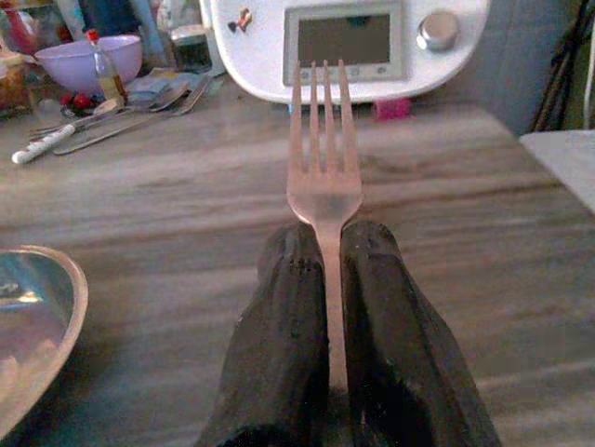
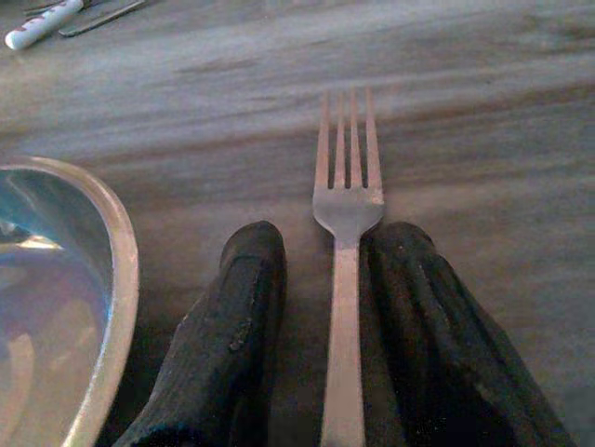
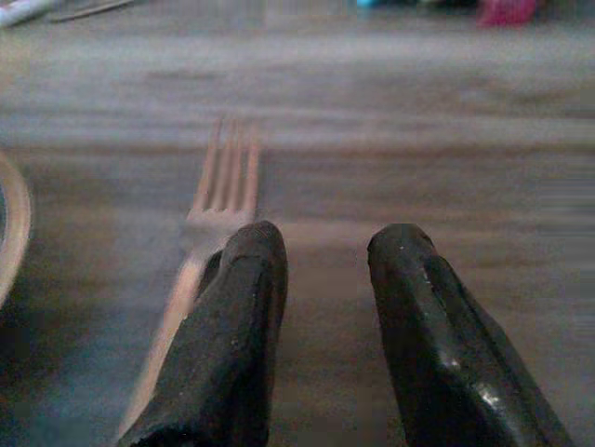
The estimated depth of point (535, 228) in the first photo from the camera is 21.5 cm.
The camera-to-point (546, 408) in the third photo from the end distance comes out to 13.3 cm.
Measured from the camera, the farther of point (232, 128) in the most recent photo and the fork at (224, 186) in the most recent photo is point (232, 128) in the most recent photo.
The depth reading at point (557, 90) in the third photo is 19.9 cm.
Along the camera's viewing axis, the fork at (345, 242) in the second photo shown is 11.2 cm out.
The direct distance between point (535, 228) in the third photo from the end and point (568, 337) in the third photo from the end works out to 7.8 cm.
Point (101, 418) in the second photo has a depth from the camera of 6.1 cm.
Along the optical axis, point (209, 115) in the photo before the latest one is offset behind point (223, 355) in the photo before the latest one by 12.7 cm.
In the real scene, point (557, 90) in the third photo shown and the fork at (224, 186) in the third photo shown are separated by 18.3 cm, point to point.
